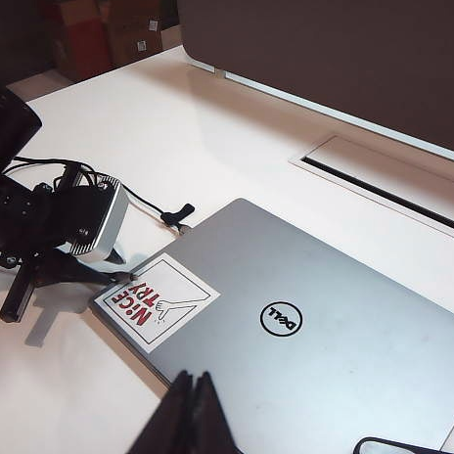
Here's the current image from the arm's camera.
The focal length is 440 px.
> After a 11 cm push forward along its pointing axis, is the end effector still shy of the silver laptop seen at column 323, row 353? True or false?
True.
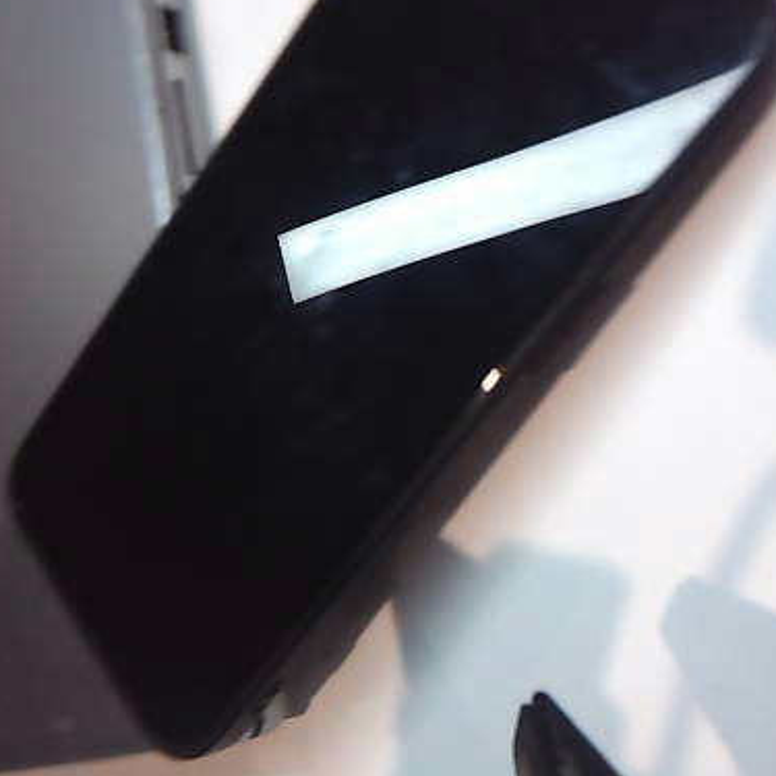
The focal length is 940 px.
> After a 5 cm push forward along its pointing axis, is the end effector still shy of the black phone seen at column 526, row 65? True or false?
True.
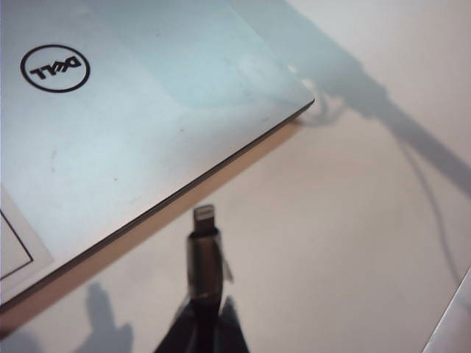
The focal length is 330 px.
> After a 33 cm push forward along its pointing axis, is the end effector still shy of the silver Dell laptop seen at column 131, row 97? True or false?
False.
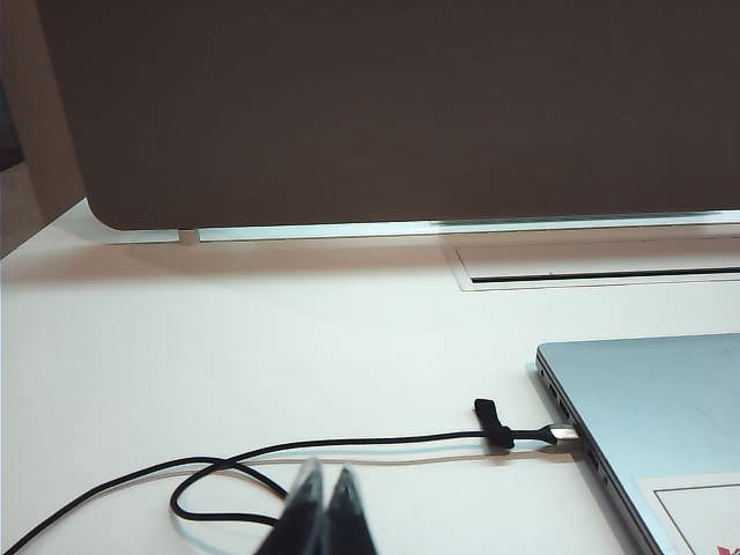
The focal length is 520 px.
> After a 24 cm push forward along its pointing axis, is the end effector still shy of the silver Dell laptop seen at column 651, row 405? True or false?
False.
